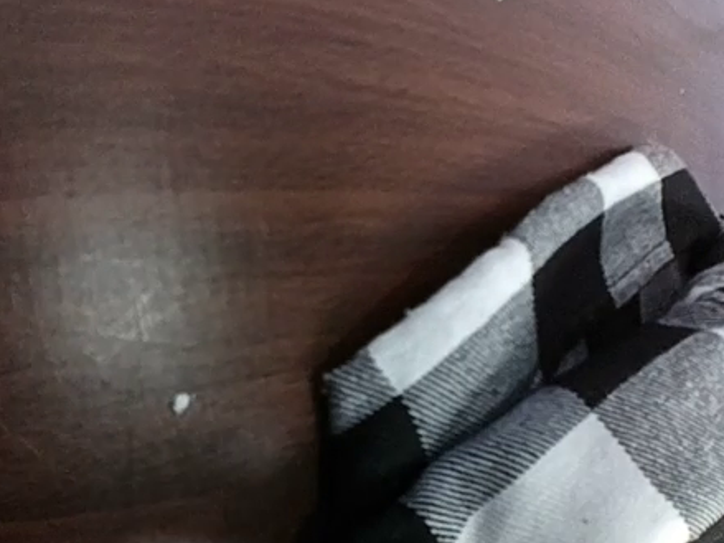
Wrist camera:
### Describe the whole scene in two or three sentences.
A piece of black, white and grey checked fabric lies folded or bunched up on a dark brown wood-grain surface, at the lower right. The left side of the surface is mostly bare, with a patch of reflected light and a tiny white speck.

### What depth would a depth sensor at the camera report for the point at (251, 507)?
82mm

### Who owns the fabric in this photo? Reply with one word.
Unknown

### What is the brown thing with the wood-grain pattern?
It is a wood-grain surface, probably a tabletop.

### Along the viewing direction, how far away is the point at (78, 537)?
64mm

